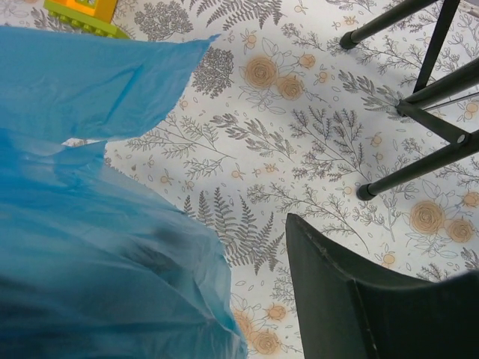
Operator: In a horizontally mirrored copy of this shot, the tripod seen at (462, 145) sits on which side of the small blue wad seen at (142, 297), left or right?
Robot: left
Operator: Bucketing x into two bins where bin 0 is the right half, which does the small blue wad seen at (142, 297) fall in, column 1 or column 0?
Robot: column 1
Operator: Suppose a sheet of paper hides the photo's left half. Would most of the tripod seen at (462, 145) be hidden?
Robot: no
